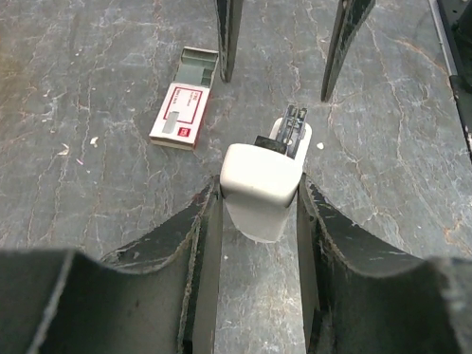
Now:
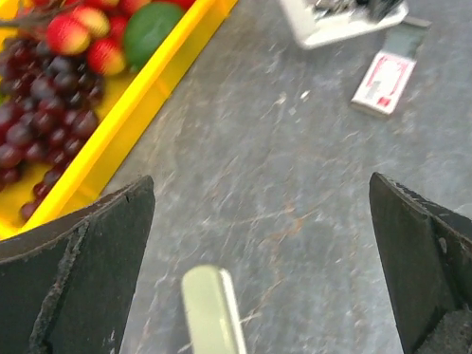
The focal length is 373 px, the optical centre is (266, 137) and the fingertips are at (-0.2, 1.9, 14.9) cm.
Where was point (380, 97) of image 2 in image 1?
[179, 128]
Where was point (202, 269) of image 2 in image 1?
out of view
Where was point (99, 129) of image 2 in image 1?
out of view
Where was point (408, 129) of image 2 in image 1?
[215, 156]
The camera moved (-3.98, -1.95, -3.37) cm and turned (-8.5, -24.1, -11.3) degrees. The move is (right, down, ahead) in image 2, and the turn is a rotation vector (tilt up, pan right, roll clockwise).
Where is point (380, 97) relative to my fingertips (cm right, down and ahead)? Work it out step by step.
In image 1: (179, 128)
Lens distortion: small
With the camera's turn undone = (179, 128) rotated by (8.5, 24.1, 11.3) degrees = (347, 70)
Parallax in x = 347 - 380 = -33 px
Pixels from centre = 347 - 266 = 81 px
Depth = (focal length * move right - pixels from centre * move ahead) / parallax = (373 * (-3.98) - 81 * (-3.37)) / (-33) = (-1484.54 - (-272.97)) / (-33) = -1211.57 / (-33) = 36.7 cm
Right of the camera = (x - centre x) * depth / focal length = (380 - 266) * 36.7 / 373 = 11.2 cm
Down from the camera = (y - centre y) * depth / focal length = (97 - 137) * 36.7 / 373 = -3.9 cm
From the fingertips = (right, down, depth) - fingertips = (11.2, -3.9, 36.7) - (-0.2, 1.9, 14.9) = (11.4, -5.8, 21.8) cm
Between the fingers? no
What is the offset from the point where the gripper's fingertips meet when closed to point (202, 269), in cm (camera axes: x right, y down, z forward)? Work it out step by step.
In image 1: out of view, so can't triangulate
Depth ~ 26.5 cm
Right of the camera = (x - centre x) * depth / focal length = (202 - 266) * 26.5 / 373 = -4.5 cm
Down from the camera = (y - centre y) * depth / focal length = (269 - 137) * 26.5 / 373 = 9.4 cm
From the fingertips = (right, down, depth) - fingertips = (-4.5, 9.4, 26.5) - (-0.2, 1.9, 14.9) = (-4.3, 7.5, 11.6) cm
Between the fingers? no
